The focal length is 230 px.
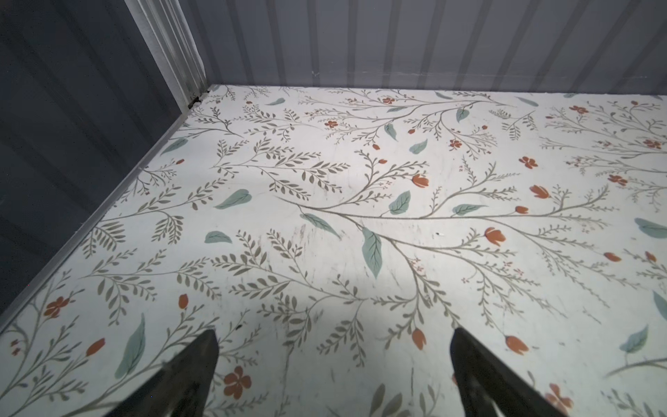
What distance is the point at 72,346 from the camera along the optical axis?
5.69 inches

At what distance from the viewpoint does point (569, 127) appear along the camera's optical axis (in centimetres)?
27.5

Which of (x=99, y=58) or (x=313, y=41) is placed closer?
(x=99, y=58)

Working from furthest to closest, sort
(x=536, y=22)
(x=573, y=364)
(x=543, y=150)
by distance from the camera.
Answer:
(x=536, y=22) → (x=543, y=150) → (x=573, y=364)

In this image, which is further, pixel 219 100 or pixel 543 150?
pixel 219 100

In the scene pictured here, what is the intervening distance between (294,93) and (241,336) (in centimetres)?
29.8

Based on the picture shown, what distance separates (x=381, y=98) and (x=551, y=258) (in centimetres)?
25.0

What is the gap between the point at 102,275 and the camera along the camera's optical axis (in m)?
0.173

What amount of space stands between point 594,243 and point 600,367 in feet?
0.302

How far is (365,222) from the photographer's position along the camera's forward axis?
0.197m

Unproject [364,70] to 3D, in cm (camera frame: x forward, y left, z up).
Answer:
(37.3, -4.9, 20.5)

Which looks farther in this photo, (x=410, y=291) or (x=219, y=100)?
(x=219, y=100)

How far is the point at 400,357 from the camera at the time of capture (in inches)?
5.42

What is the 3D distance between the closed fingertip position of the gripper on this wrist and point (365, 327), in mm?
61

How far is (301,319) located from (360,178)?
13.2 centimetres

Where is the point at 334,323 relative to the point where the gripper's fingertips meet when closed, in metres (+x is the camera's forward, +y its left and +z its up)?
(0.056, -0.001, -0.018)

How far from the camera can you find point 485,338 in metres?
0.143

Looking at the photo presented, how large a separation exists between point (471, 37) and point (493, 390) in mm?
402

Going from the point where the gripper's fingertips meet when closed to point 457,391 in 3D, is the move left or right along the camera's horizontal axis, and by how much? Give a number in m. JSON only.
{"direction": "right", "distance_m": 0.068}

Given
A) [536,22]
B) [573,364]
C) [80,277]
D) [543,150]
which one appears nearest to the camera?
[573,364]

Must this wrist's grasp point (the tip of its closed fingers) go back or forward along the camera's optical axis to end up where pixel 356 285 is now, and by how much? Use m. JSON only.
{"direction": "forward", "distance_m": 0.070}

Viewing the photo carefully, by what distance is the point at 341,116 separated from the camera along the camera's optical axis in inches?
11.78

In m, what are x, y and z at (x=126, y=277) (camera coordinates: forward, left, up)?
(0.172, 0.152, -0.047)

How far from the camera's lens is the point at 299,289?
0.163m

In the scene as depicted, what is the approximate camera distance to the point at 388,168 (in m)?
0.238

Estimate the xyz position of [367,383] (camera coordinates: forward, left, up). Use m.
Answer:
(0.131, -0.019, -0.091)

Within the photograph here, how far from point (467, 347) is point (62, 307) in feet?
0.803
